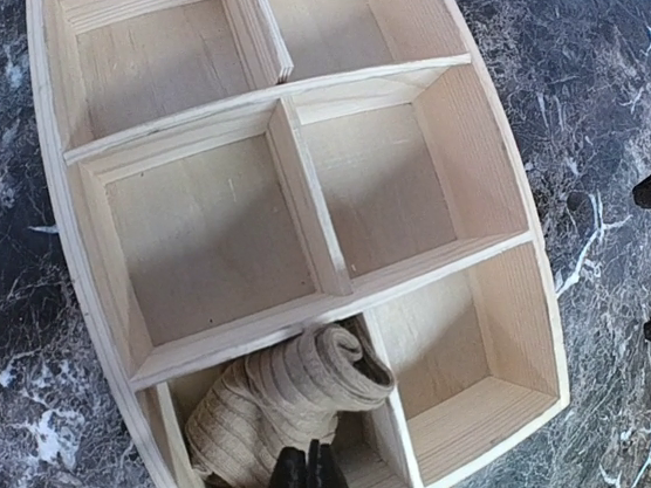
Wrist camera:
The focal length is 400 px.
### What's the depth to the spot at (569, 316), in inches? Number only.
8.4

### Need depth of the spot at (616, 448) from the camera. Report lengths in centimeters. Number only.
23.1

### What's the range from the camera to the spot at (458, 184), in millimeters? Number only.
176

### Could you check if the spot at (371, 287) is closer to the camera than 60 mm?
No

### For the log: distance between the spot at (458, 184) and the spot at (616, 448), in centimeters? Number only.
25.8

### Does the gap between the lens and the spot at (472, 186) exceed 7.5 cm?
Yes

